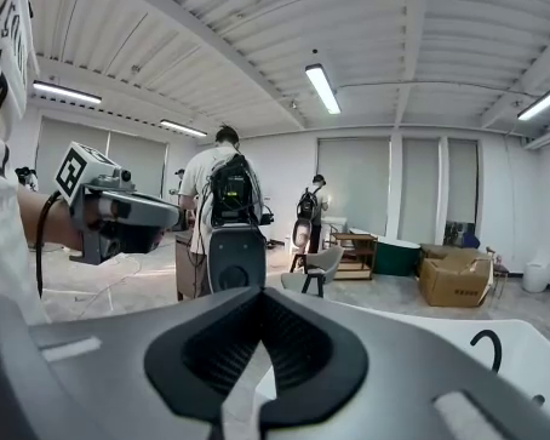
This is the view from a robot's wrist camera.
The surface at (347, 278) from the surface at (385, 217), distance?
1.69 meters
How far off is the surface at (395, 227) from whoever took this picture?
3.33 meters
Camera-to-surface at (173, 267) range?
2.60 meters
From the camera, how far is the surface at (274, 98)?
2.54 meters
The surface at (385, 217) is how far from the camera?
3.52 meters
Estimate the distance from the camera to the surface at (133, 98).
2.26 meters
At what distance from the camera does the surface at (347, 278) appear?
2.74 meters
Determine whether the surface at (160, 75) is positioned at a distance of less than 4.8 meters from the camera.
yes
